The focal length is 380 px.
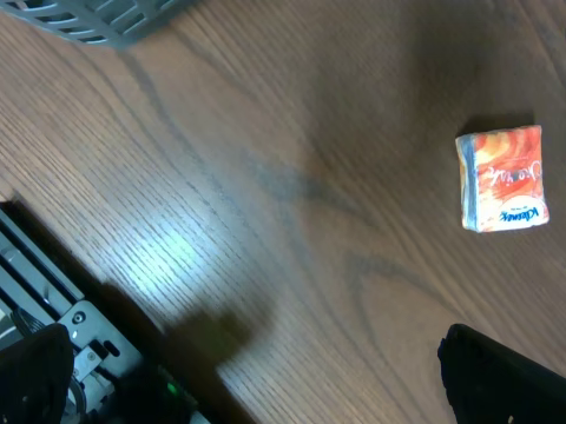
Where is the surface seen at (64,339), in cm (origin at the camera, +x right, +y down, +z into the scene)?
(-5.4, 3.1, 8.9)

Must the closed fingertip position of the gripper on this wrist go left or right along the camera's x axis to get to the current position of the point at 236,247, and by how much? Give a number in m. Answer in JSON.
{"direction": "left", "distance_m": 0.030}

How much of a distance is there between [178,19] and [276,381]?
30.9cm

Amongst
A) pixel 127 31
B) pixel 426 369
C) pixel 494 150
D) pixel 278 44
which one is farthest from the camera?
pixel 426 369

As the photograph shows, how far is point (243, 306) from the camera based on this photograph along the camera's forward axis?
1.044 feet

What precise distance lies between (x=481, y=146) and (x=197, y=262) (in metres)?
0.232

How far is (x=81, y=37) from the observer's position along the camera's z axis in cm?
25.2

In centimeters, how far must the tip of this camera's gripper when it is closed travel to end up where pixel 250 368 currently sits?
24.8

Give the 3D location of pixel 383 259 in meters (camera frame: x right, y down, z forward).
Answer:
(0.081, 0.039, 0.319)

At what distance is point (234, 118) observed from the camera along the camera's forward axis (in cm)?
30.7

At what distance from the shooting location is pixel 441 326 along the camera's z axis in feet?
1.063

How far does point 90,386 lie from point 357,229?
0.796 ft

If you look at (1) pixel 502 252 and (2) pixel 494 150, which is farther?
(1) pixel 502 252

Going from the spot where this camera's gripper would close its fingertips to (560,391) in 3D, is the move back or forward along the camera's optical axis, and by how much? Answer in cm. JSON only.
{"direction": "back", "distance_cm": 2.9}

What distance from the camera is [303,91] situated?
30.7 centimetres

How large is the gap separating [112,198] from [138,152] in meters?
0.044

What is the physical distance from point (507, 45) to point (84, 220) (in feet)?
1.206

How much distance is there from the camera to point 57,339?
0.085 meters

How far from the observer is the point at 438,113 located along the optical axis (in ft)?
1.022

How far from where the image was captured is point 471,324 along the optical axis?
0.325m

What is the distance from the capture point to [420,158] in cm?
31.4

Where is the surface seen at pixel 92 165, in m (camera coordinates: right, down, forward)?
(-0.159, -0.039, 0.306)

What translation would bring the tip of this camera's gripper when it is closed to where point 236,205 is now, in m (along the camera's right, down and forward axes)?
(-0.030, -0.039, 0.217)

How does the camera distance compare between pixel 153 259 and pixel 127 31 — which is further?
pixel 153 259

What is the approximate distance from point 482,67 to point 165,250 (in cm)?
29.2

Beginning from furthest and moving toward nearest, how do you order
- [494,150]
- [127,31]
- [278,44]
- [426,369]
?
1. [426,369]
2. [278,44]
3. [494,150]
4. [127,31]
